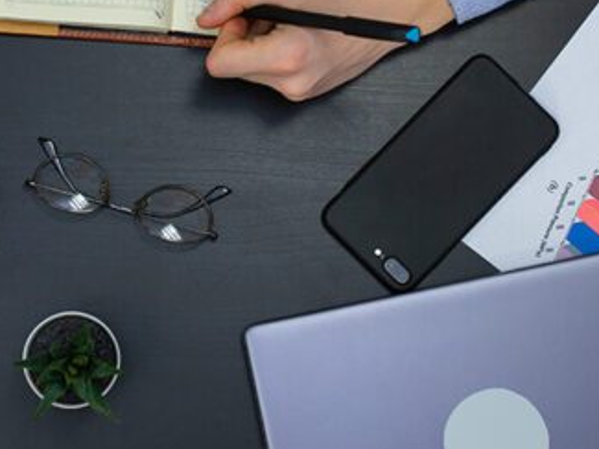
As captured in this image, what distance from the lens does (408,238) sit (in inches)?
36.7

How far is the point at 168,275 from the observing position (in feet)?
3.00

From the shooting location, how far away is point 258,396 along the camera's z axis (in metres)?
0.87

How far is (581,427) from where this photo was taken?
904 millimetres

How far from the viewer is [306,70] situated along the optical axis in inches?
34.5

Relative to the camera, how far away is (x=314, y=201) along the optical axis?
0.94m

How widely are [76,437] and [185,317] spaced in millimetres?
137

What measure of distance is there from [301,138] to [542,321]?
0.83ft

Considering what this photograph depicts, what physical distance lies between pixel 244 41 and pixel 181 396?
307 millimetres

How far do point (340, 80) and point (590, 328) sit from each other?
294 mm

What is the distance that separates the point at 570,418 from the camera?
904mm

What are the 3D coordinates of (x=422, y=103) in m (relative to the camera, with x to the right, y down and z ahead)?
(0.11, -0.11, 0.95)

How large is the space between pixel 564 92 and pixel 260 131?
0.89 ft

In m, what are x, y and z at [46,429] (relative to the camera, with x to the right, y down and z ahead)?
(-0.21, 0.17, 0.89)

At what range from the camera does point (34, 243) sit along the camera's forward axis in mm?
896

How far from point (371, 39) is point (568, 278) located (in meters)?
0.26

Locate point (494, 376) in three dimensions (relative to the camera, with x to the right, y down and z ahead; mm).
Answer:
(159, 124, 895)

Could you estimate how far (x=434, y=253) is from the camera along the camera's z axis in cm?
93
